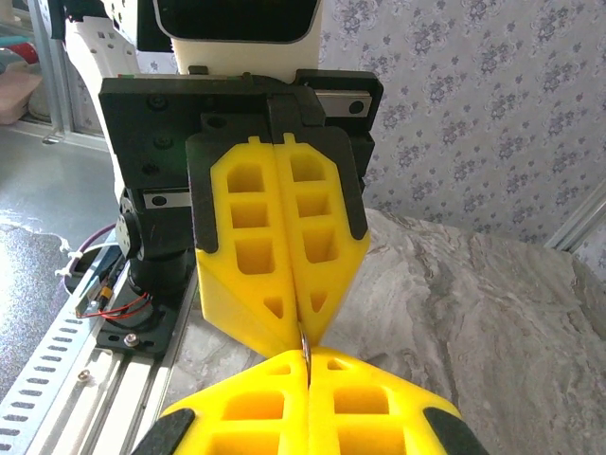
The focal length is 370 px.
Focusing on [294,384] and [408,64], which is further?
[408,64]

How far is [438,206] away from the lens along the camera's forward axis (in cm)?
76.6

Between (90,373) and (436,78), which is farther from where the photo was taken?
(436,78)

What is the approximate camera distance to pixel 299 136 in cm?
11.8

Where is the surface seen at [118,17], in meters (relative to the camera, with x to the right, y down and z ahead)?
(-0.129, -0.146, 0.254)

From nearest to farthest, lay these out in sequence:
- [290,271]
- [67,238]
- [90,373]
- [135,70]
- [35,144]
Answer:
[290,271]
[90,373]
[135,70]
[67,238]
[35,144]

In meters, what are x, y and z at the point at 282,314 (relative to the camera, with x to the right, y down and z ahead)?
(-0.006, 0.023, 0.097)

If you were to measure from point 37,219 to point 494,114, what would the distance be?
0.723 metres

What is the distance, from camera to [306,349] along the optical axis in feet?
0.293

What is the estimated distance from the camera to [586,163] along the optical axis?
70.1cm

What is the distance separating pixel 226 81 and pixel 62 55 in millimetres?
617

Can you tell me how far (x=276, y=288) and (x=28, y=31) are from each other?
111.4cm

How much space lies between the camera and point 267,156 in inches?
4.42

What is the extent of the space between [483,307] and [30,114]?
82.8cm

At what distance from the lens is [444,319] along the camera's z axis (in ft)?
1.720

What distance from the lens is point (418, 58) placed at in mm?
584

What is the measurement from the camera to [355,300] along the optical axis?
0.510 m
